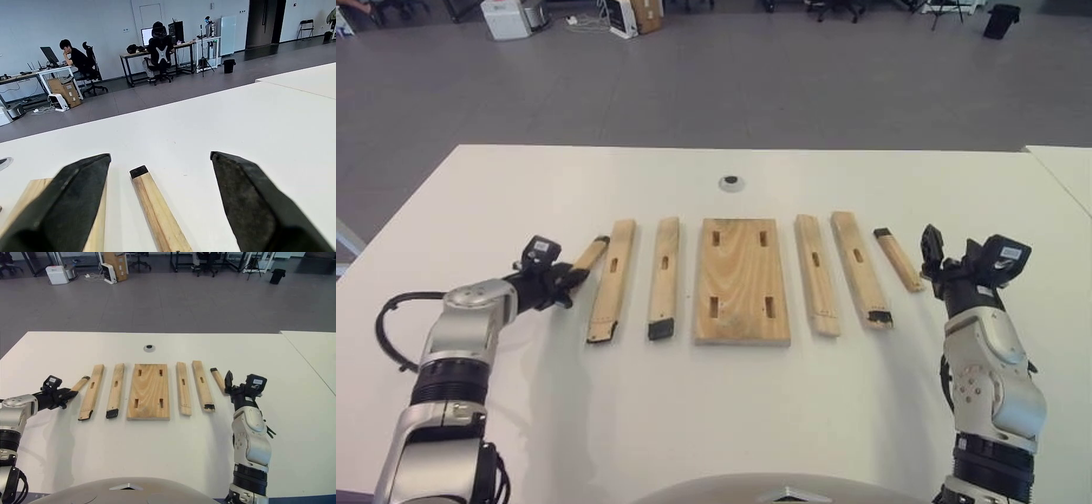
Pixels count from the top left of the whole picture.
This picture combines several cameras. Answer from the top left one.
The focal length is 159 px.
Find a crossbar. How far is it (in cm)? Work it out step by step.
Location: (155, 210)
Edge pixels: (147, 219), (168, 207)
Size in pixels = sqrt((168 - 147)^2 + (219 - 207)^2) = 24 px
Real size ≈ 2.5 cm
Distance from the camera = focal length * real size / size in pixels = 159 * 2.5 / 24 = 16.6 cm
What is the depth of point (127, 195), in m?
0.206
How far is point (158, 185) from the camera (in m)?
0.208
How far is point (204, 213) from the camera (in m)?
0.170
